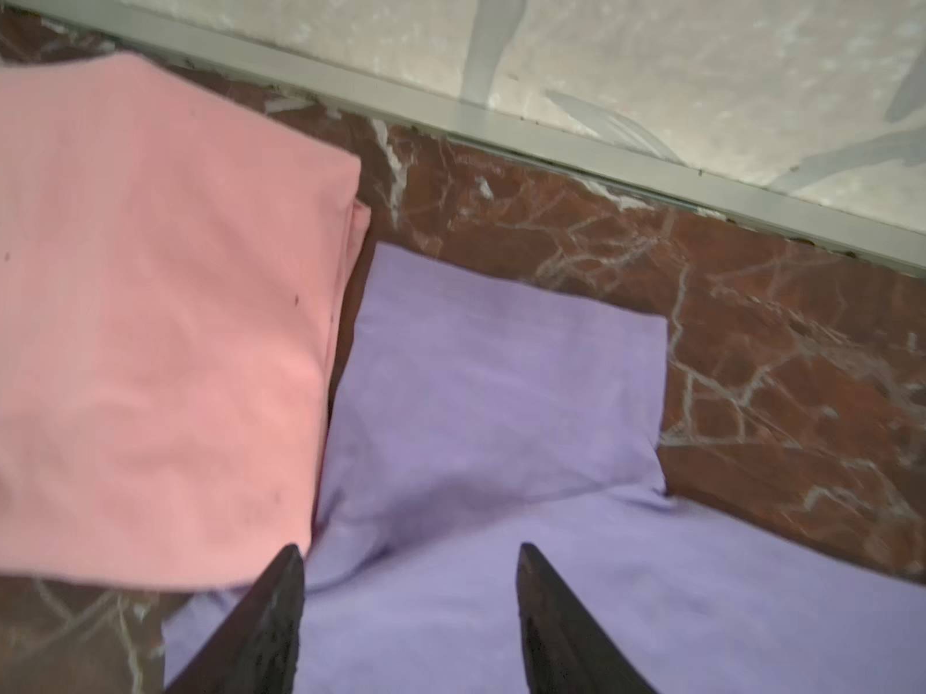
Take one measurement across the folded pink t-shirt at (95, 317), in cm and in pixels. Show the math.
True span: about 20.1 cm
Edge pixels: (73, 579), (118, 55)
Span in pixels = sqrt((118 - 73)^2 + (579 - 55)^2) = 526 px
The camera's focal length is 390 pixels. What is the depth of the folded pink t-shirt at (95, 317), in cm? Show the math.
Distance = focal length * true span / span in pixels = 390 * 20.1 / 526 = 14.9 cm
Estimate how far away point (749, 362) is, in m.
0.217
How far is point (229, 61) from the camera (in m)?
0.258
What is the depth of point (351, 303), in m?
0.220
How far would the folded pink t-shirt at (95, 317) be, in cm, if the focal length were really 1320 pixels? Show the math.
Distance = focal length * true span / span in pixels = 1320 * 20.1 / 526 = 50.4 cm
